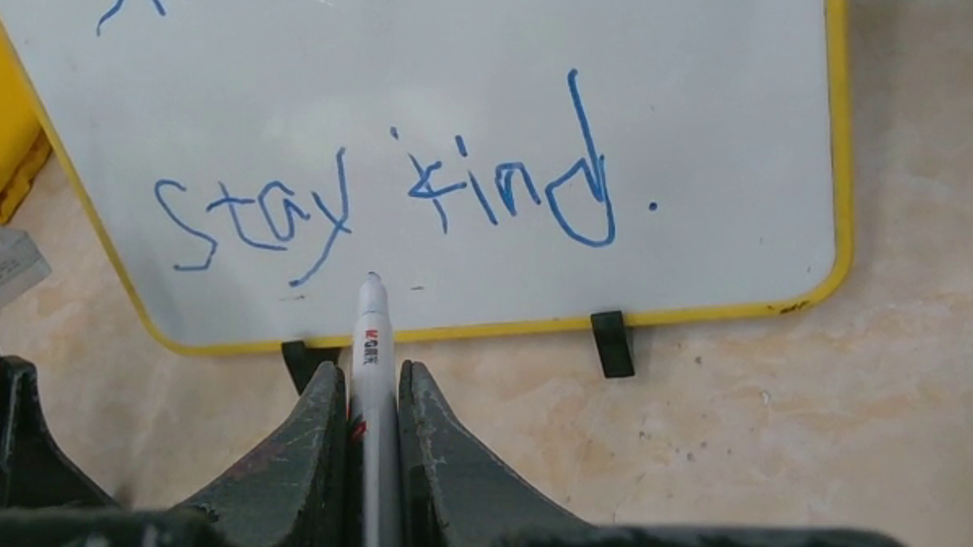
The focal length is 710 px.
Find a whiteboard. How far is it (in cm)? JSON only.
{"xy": [472, 88], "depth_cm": 27.4}
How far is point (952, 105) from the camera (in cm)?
31.2
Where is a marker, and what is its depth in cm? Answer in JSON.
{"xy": [371, 409], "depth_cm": 12.6}
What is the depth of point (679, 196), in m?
0.267
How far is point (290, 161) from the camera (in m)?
0.318
